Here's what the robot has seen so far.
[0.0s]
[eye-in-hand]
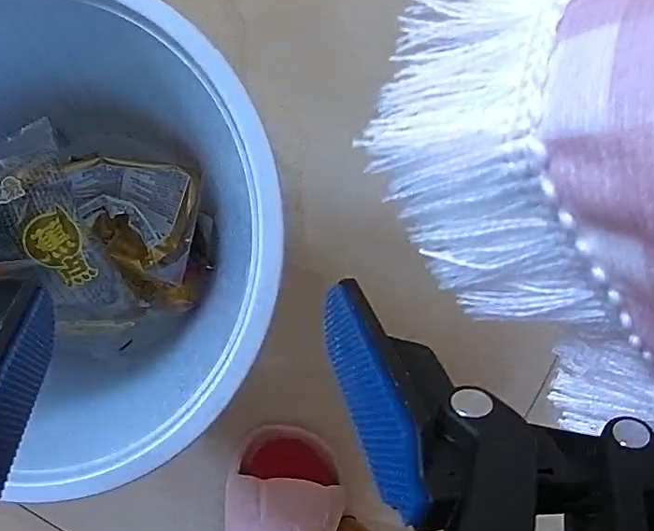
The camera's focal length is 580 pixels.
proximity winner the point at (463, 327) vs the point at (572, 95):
The point at (572, 95)
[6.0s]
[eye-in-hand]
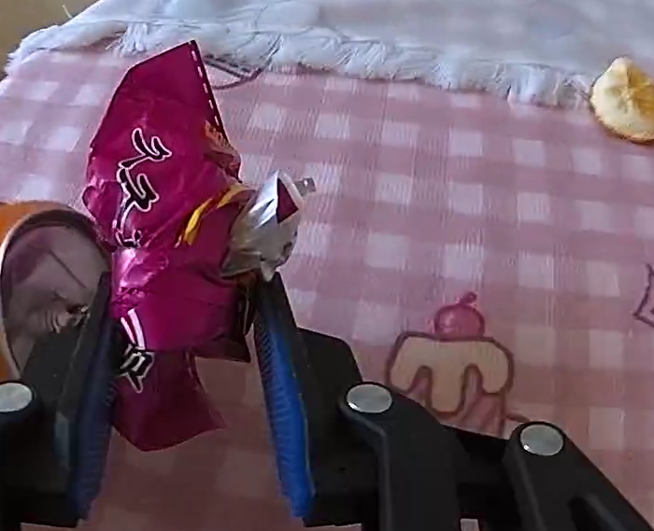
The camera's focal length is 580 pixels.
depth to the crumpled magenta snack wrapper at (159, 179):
11 cm
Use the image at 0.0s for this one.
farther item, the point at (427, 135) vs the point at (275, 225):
The point at (275, 225)
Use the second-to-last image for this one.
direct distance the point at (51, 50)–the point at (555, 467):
30 cm
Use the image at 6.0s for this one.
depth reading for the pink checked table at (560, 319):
16 cm
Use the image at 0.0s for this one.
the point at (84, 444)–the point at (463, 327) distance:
37 cm
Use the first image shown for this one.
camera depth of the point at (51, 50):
27 cm
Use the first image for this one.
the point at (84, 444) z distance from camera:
26 cm
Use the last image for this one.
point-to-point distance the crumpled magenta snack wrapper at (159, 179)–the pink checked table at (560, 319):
12 cm
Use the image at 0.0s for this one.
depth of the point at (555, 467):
8 cm
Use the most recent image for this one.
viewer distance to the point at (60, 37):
22 cm
